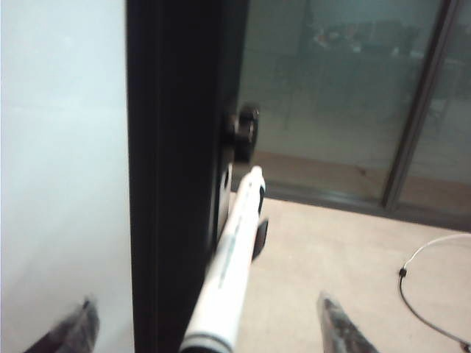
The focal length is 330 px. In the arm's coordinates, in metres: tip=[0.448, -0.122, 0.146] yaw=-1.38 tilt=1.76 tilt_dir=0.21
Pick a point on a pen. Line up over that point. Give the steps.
Pen: at (232, 265)
Where the gripper would land: (207, 315)
Error right in the picture ≈ 0.006 m
Error up in the picture ≈ 0.022 m
Picture right, in the arm's axes = (cos(yaw), sin(yaw)) = (cos(-1.38), sin(-1.38)) = (0.190, -0.982)
Picture up, in the arm's axes = (-sin(yaw), cos(yaw)) = (0.982, 0.190)
Move = error right × picture right + error up × picture up = 0.006 × (0.190, -0.982) + 0.022 × (0.982, 0.190) = (0.023, -0.002) m
New position = tip + move = (0.448, -0.122) + (0.023, -0.002) = (0.471, -0.124) m
Distance to move = √(0.023² + (-0.002)²) = 0.023 m
Already lined up (within 0.02 m)? 0.023 ≥ 0.02, so no
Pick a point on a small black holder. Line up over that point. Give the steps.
Small black holder: at (259, 237)
Where the gripper would land: (207, 315)
Error right in the picture ≈ 0.017 m
Error up in the picture ≈ 0.054 m
Picture right, in the arm's axes = (cos(yaw), sin(yaw)) = (cos(-1.38), sin(-1.38)) = (0.190, -0.982)
Picture up, in the arm's axes = (-sin(yaw), cos(yaw)) = (0.982, 0.190)
Move = error right × picture right + error up × picture up = 0.017 × (0.190, -0.982) + 0.054 × (0.982, 0.190) = (0.056, -0.006) m
New position = tip + move = (0.448, -0.122) + (0.056, -0.006) = (0.504, -0.128) m
Distance to move = √(0.056² + (-0.006)²) = 0.056 m
Already lined up (within 0.02 m)? 0.056 ≥ 0.02, so no
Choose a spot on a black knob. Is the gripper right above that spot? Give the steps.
Black knob: at (243, 132)
Where the gripper would land: (207, 315)
Error right in the picture ≈ 0.004 m
Error up in the picture ≈ 0.036 m
Picture right, in the arm's axes = (cos(yaw), sin(yaw)) = (cos(-1.38), sin(-1.38)) = (0.190, -0.982)
Picture up, in the arm's axes = (-sin(yaw), cos(yaw)) = (0.982, 0.190)
Move = error right × picture right + error up × picture up = 0.004 × (0.190, -0.982) + 0.036 × (0.982, 0.190) = (0.036, 0.003) m
New position = tip + move = (0.448, -0.122) + (0.036, 0.003) = (0.484, -0.119) m
Distance to move = √(0.036² + 0.003²) = 0.036 m
Lined up (within 0.02 m)? 0.036 ≥ 0.02, so no
